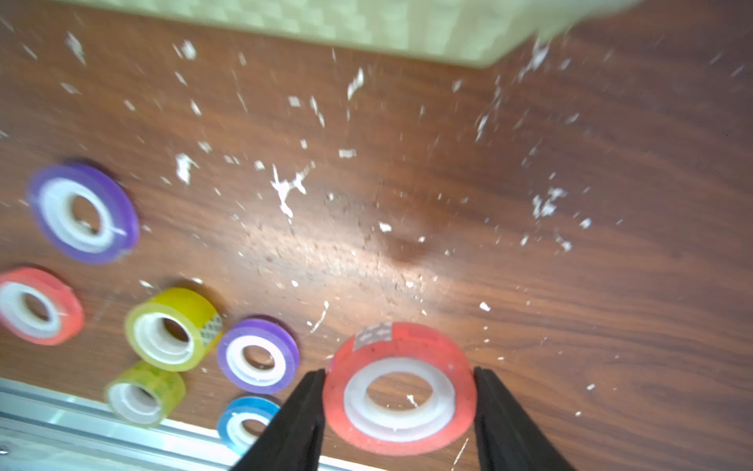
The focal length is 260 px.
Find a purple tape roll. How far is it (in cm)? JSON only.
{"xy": [260, 332], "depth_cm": 17.2}
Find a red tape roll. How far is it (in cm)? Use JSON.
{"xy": [401, 347], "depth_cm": 8.2}
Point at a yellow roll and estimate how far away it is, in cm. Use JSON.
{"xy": [181, 306], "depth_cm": 16.2}
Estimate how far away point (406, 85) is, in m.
0.14
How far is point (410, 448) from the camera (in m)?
0.10
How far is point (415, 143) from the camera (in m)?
0.14
